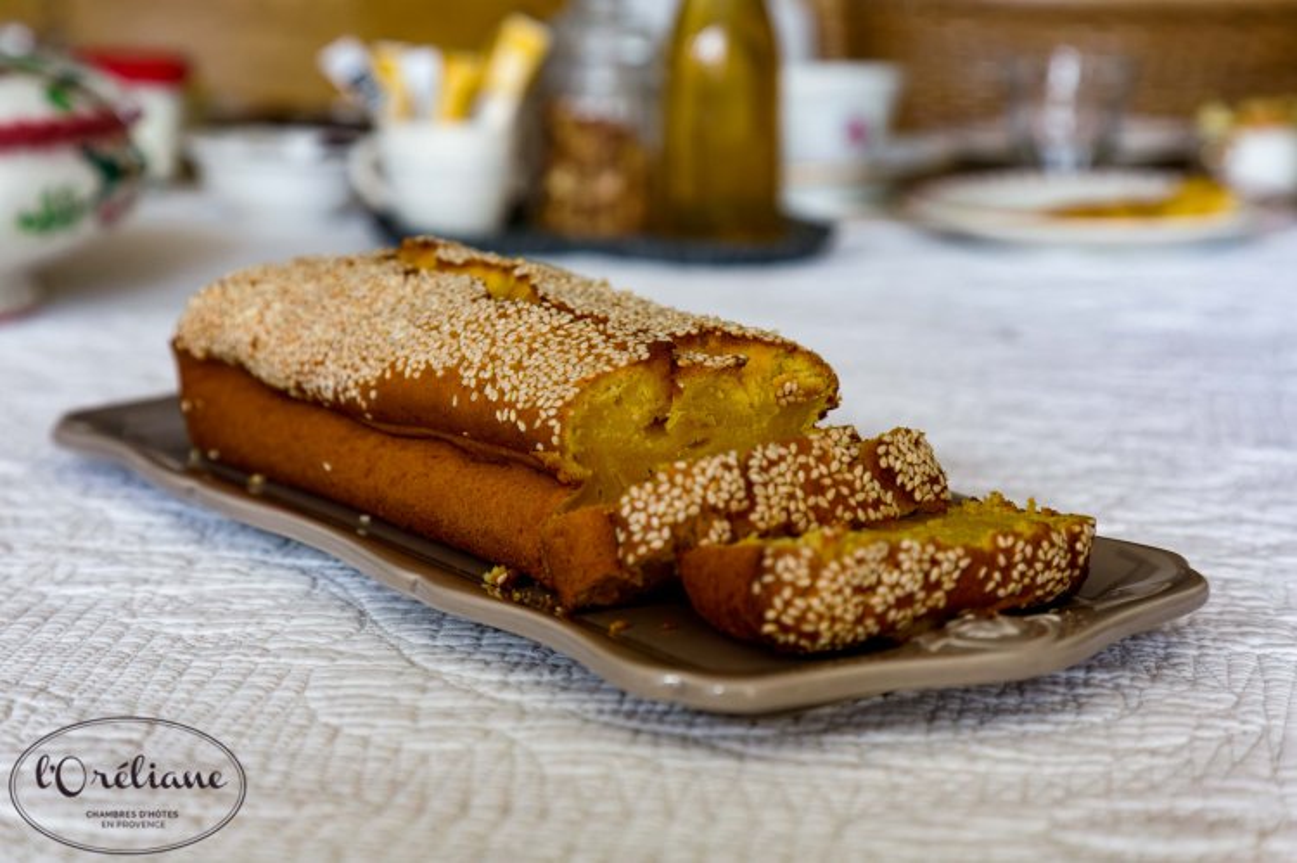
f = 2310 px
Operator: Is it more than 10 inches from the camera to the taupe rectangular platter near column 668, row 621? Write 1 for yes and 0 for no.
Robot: 1
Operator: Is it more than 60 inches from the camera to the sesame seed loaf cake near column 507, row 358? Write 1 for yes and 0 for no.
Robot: 0
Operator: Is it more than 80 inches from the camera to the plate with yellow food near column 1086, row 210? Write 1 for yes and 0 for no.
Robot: 0
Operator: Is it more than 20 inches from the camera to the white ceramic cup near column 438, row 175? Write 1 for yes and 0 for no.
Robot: 1
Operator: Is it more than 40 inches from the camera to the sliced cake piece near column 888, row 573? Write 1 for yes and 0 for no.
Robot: 0
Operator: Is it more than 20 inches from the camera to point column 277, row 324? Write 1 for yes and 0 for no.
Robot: 1
